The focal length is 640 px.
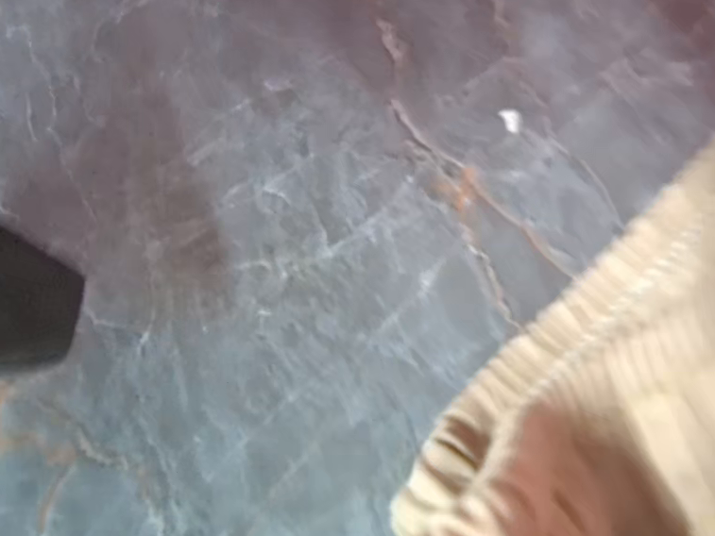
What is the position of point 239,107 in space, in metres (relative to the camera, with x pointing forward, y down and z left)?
(0.164, -0.035, 0.025)

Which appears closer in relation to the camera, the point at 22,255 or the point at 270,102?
the point at 22,255

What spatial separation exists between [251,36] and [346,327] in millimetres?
78

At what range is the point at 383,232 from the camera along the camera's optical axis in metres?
0.140

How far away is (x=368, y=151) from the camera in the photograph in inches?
5.88

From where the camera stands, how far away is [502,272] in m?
0.128

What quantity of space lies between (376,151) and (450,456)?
68mm

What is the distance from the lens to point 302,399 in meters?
0.131

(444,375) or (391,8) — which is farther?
(391,8)

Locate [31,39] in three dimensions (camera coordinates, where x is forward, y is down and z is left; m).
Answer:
(0.192, -0.053, 0.077)

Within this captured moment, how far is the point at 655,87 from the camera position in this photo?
0.134m

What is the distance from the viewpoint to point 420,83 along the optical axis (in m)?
0.152

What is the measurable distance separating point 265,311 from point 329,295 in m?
0.013

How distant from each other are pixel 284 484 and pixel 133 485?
0.095 feet

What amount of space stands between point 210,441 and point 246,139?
0.065 m

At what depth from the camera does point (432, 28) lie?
15.8 cm

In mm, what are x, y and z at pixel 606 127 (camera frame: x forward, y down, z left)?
(133, -29, -55)

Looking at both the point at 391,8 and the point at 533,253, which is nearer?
the point at 533,253

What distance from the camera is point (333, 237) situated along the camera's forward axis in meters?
0.143

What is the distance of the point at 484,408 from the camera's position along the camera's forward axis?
0.374 ft

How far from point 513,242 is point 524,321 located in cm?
1.7
